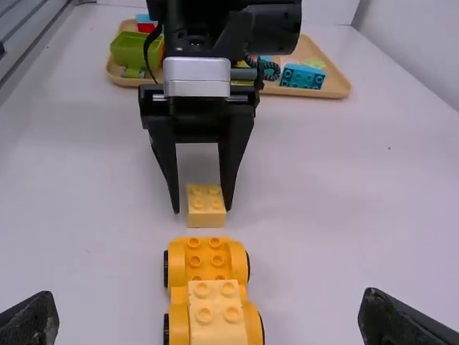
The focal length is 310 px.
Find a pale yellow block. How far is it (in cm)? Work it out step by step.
Pixel: (219, 340)
Edges: (190, 329), (245, 327)
Size in the image = √((245 − 190)² + (329 − 327)²) = 55 px
Actual size ≈ 3.1 cm
Distance = focal length × actual size / size in the image = 310 × 3.1 / 55 = 17.5 cm
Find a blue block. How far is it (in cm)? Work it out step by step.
Pixel: (298, 75)
Edges: (282, 74), (324, 78)
Size in the image = √((324 − 282)² + (78 − 74)²) = 42 px
Actual size ≈ 6.2 cm
Distance = focal length × actual size / size in the image = 310 × 6.2 / 42 = 45.8 cm
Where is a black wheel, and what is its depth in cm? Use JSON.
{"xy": [167, 316], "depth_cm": 18.8}
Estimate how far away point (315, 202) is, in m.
0.31
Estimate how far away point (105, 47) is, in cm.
52.7
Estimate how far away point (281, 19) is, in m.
0.27
